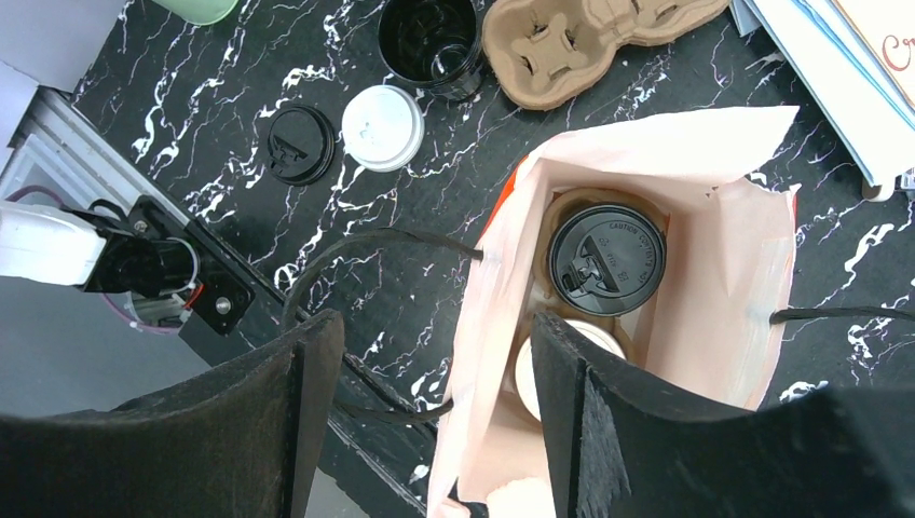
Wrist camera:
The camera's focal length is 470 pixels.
how far away is the red paper bag at (723, 282) from the camera in this shot
Measure in inches. Use a full sentence.

The red paper bag at (723, 282) sits 11.0 inches from the camera.

Tell me how wide the takeout coffee at (605, 259) is. Measure in inches. Tell me briefly.

For the takeout coffee at (605, 259), the width is 3.4 inches.

Work out how far the takeout coffee at (605, 259) is from the camera's viewpoint. Measure in inches. Use a full sentence.

The photo places the takeout coffee at (605, 259) at a depth of 14.0 inches.

Estimate the real-world distance between the red paper bag at (723, 282) and the takeout coffee at (605, 259). Measure in inches. Use a full sentence.

The red paper bag at (723, 282) and the takeout coffee at (605, 259) sit about 3.6 inches from each other.

